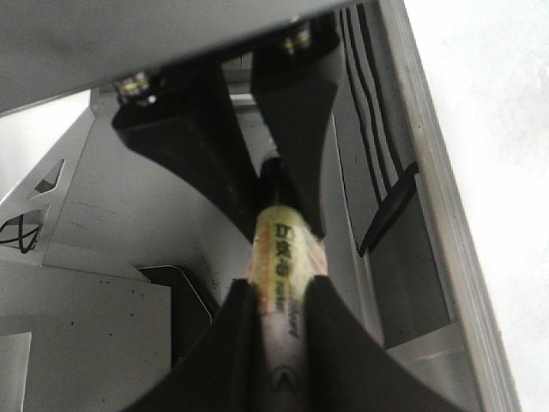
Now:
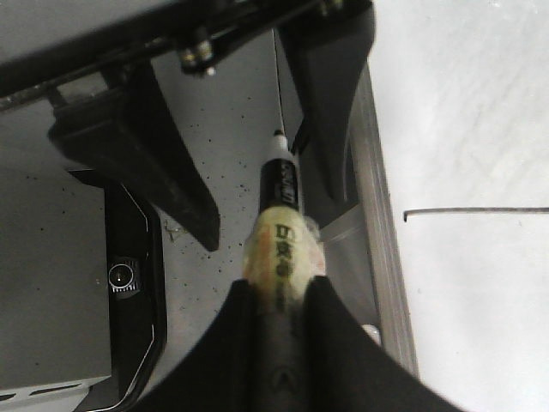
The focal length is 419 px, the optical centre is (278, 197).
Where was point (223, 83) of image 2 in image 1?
hidden
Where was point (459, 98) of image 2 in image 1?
out of view
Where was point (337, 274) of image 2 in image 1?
hidden
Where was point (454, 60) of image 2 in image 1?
out of view
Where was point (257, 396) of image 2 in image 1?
on the gripper
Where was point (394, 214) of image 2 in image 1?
[508, 362]
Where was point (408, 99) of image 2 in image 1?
[510, 225]
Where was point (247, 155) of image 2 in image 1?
hidden
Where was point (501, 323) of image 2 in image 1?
out of view
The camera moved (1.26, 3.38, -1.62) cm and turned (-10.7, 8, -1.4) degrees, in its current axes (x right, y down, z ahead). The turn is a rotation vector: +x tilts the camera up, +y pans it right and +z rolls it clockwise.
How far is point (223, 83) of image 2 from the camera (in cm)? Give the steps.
Same point in image 1: hidden, so can't triangulate
Estimated depth ≈ 118.9 cm
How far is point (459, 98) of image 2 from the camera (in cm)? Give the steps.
Same point in image 1: out of view, so can't triangulate
Estimated depth ≈ 24.4 cm
